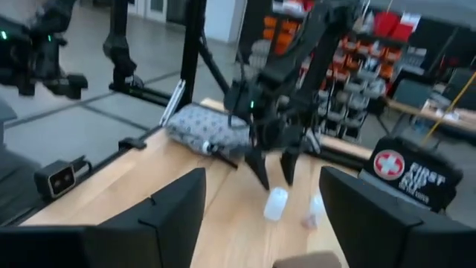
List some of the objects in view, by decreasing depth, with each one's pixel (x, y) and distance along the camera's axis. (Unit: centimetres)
orange storage bin: [269, 21], 250.6 cm
gray storage bin: [331, 128], 234.2 cm
gray storage bin: [350, 135], 229.4 cm
gray storage bin: [335, 114], 224.0 cm
gray storage bin: [357, 101], 206.7 cm
gray storage bin: [352, 85], 202.5 cm
orange storage bin: [352, 62], 199.0 cm
gray storage bin: [376, 88], 197.6 cm
orange storage bin: [386, 71], 194.5 cm
orange storage bin: [364, 48], 191.5 cm
orange storage bin: [391, 54], 188.9 cm
gray patterned pouch: [204, 130], 59.5 cm
black first aid kit: [424, 176], 53.7 cm
white bottle: [316, 212], 50.0 cm
brown object: [235, 233], 41.4 cm
black camera: [55, 179], 38.1 cm

